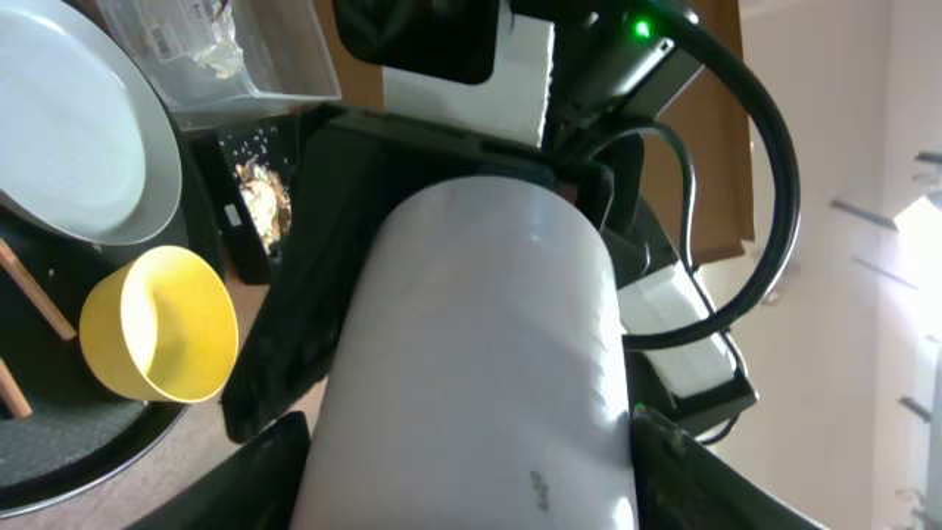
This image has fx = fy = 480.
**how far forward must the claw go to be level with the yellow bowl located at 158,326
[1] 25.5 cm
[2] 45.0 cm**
[1]

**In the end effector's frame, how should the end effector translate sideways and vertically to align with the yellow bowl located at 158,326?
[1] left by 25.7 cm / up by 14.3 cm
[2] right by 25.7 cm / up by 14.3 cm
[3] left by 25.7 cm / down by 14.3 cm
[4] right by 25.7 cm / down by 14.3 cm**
[3]

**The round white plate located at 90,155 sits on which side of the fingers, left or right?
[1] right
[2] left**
[2]

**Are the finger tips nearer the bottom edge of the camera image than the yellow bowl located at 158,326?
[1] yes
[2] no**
[1]

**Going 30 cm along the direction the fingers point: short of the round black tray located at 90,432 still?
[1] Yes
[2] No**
[2]

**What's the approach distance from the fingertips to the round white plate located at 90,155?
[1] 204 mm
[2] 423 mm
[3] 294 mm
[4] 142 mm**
[3]

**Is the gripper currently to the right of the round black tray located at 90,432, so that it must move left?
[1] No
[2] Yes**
[2]

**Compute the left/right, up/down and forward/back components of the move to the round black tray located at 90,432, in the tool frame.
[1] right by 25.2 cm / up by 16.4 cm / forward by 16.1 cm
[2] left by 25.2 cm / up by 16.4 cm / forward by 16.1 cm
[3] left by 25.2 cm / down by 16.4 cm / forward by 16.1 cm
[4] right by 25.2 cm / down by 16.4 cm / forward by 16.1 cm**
[3]

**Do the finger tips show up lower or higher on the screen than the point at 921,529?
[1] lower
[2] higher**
[2]

